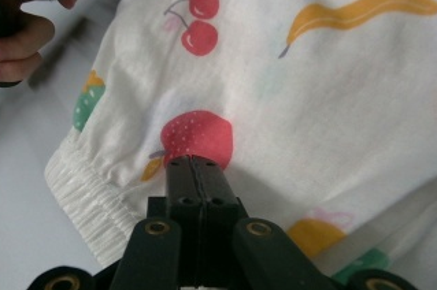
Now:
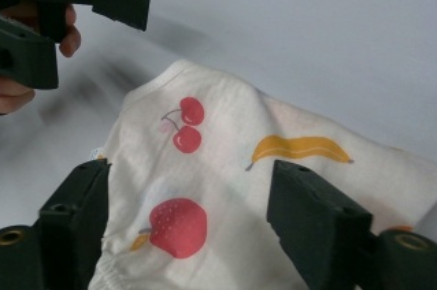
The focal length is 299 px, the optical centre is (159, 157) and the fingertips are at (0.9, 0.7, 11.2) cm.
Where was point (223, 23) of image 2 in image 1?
out of view
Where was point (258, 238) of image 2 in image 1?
[304, 139]
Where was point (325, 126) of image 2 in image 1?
out of view
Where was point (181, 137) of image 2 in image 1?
[191, 36]
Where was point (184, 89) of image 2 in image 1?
out of view
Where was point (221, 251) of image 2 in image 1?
[253, 164]
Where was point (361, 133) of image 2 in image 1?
out of view
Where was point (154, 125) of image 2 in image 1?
[155, 22]
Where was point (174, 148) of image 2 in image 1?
[184, 51]
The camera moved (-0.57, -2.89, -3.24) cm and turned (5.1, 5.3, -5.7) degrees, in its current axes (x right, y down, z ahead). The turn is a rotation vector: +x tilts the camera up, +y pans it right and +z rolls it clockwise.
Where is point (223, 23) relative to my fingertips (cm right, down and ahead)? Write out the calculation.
In image 1: out of view, so can't triangulate
Depth by eye ≈ 22.9 cm
Right of the camera = (x - centre x) * depth / focal length = (223 - 159) * 22.9 / 299 = 4.9 cm
Down from the camera = (y - centre y) * depth / focal length = (23 - 157) * 22.9 / 299 = -10.3 cm
Offset = (right, down, depth) - fingertips = (4.9, -10.3, 22.9) - (0.9, 0.7, 11.2) = (4.0, -11.0, 11.7) cm
Between the fingers? no
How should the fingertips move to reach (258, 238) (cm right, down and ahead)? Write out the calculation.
In image 1: (304, 139)
Lens distortion: small
Without the rotation = (304, 139) rotated by (-5.1, -5.3, 5.7) degrees = (271, 178)
Shift in y = 178 - 238 = -60 px
Pixels from centre = 178 - 157 = 21 px
Depth = (focal length * move down - pixels from centre * move ahead) / shift = (299 * (-2.89) - 21 * (-3.24)) / (-60) = (-864.11 - (-68.04)) / (-60) = -796.07 / (-60) = 13.3 cm
Right of the camera = (x - centre x) * depth / focal length = (258 - 159) * 13.3 / 299 = 4.4 cm
Down from the camera = (y - centre y) * depth / focal length = (238 - 157) * 13.3 / 299 = 3.6 cm
Offset = (right, down, depth) - fingertips = (4.4, 3.6, 13.3) - (0.9, 0.7, 11.2) = (3.5, 2.9, 2.1) cm
Between the fingers? no
